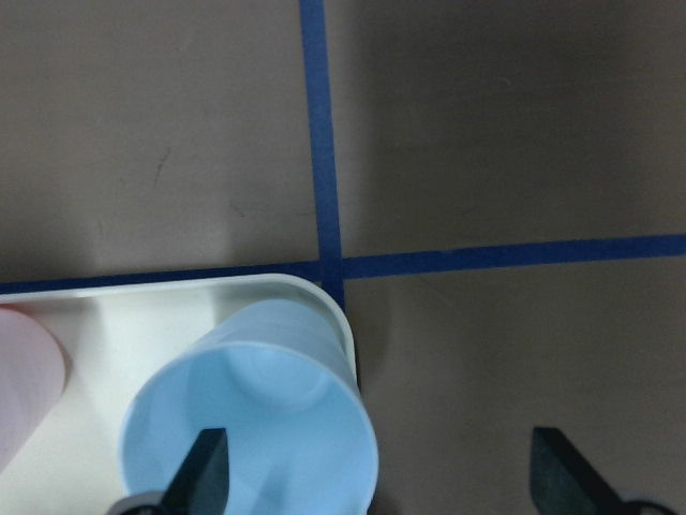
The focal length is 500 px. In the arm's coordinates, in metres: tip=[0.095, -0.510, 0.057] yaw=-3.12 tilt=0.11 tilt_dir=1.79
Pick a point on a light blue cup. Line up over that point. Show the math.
Light blue cup: at (256, 429)
Spot straight below the gripper: (370, 359)
Error right in the picture ~ -0.047 m
Error up in the picture ~ -0.019 m
Picture right, in the arm's axes = (cos(yaw), sin(yaw)) = (cos(-3.12), sin(-3.12)) = (-1.000, -0.022)
Picture up, in the arm's axes = (-sin(yaw), cos(yaw)) = (0.022, -1.000)
Move = error right * picture right + error up * picture up = -0.047 * (-1.000, -0.022) + (-0.019) * (0.022, -1.000) = (0.047, 0.020) m
Goal = tip + move = (0.095, -0.510) + (0.047, 0.020) = (0.142, -0.490) m
Distance to move = sqrt(0.047**2 + 0.020**2) = 0.051 m
Already lined up (within 0.02 m)? 0.051 >= 0.02, so no
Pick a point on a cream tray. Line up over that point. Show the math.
Cream tray: at (160, 322)
Spot straight below the gripper: (370, 359)
Error right in the picture ~ -0.091 m
Error up in the picture ~ 0.020 m
Picture right, in the arm's axes = (cos(yaw), sin(yaw)) = (cos(-3.12), sin(-3.12)) = (-1.000, -0.022)
Picture up, in the arm's axes = (-sin(yaw), cos(yaw)) = (0.022, -1.000)
Move = error right * picture right + error up * picture up = -0.091 * (-1.000, -0.022) + 0.020 * (0.022, -1.000) = (0.091, -0.018) m
Goal = tip + move = (0.095, -0.510) + (0.091, -0.018) = (0.186, -0.528) m
Distance to move = sqrt(0.091**2 + (-0.018)**2) = 0.093 m
Already lined up (within 0.02 m)? 0.093 >= 0.02, so no
